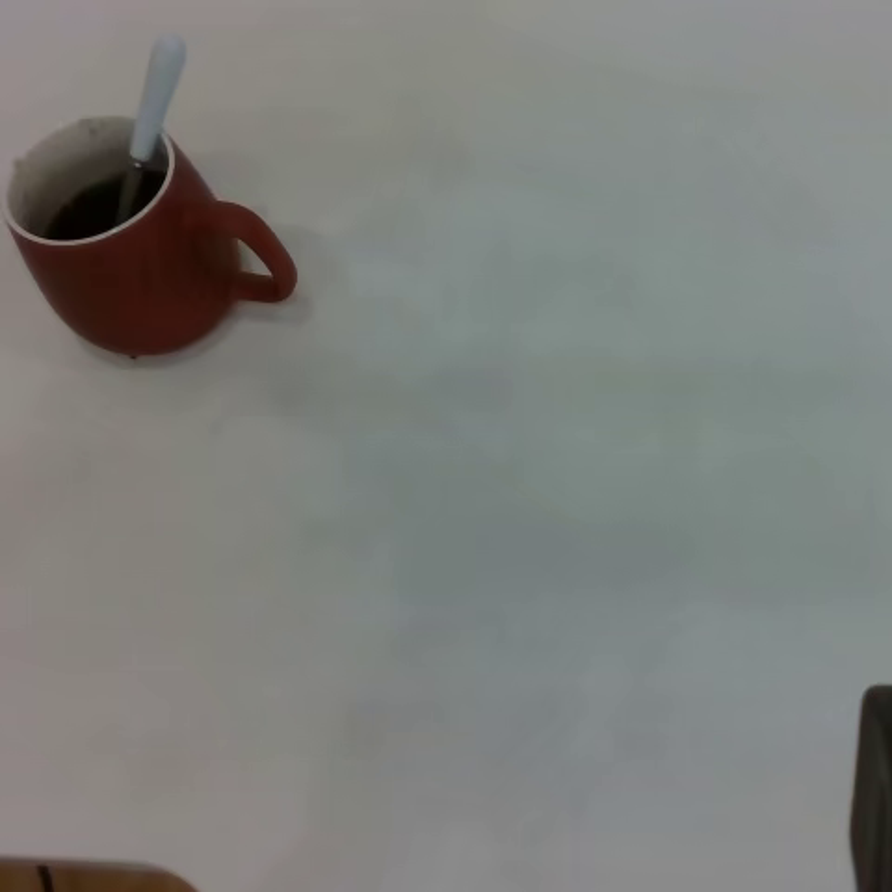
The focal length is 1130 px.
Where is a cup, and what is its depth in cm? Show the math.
Location: (132, 279)
Opposite edges: (37, 282), (210, 195)
Span in pixels = √((210 - 37)² + (282 - 195)²) = 194 px
Physical span ≈ 8.7 cm
Distance from the camera = focal length · physical span / span in pixels = 1130 · 8.7 / 194 = 50.7 cm
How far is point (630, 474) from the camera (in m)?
0.530
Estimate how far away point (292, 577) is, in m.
0.509
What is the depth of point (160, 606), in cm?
50.3
